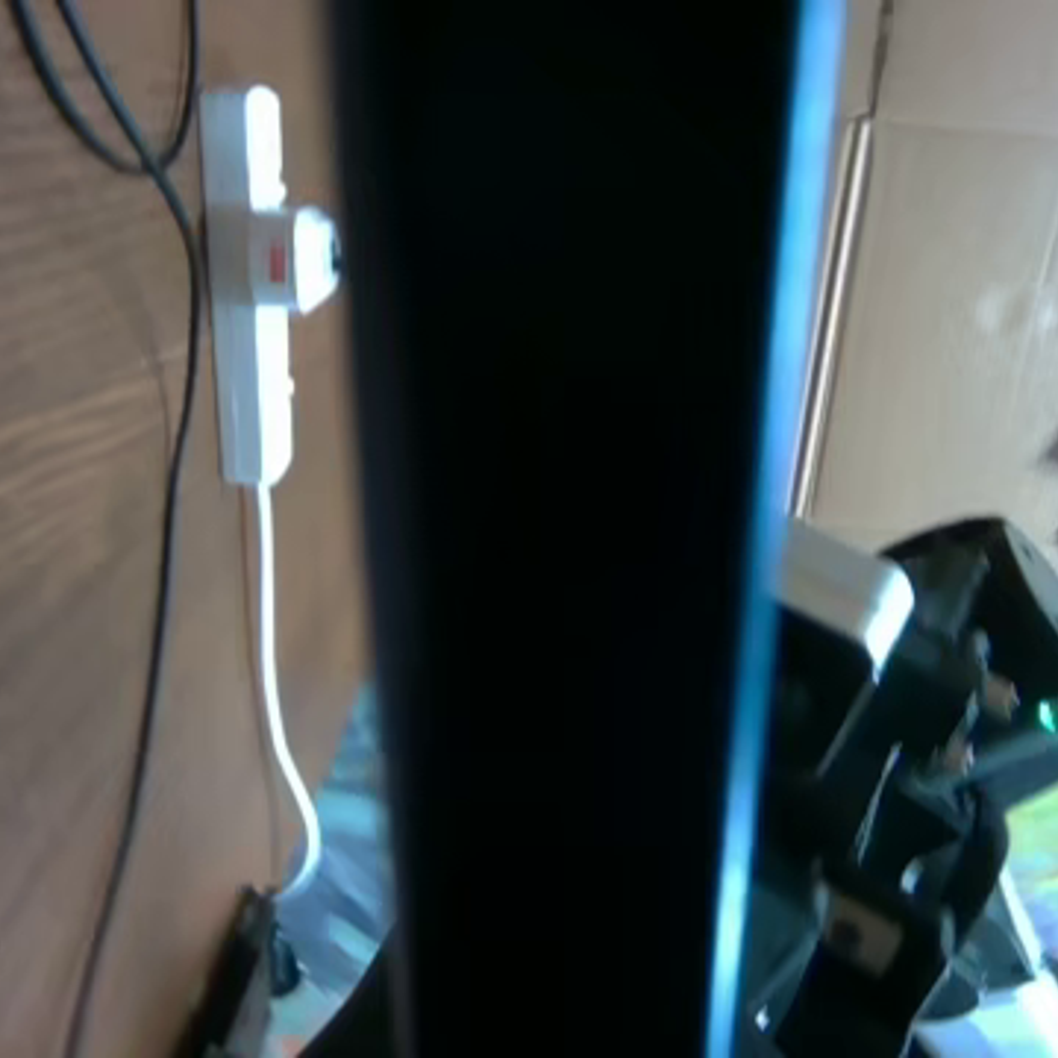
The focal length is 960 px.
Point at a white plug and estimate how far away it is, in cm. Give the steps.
Location: (274, 260)
Opposite edges: (262, 86), (285, 467)
Size in pixels = sqrt((285 - 262)^2 + (467 - 86)^2) = 382 px
True size: about 20.4 cm
Distance from the camera = focal length * true size / size in pixels = 960 * 20.4 / 382 = 51.3 cm
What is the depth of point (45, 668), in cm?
35.4
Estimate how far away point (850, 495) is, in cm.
98.0
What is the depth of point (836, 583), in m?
0.17
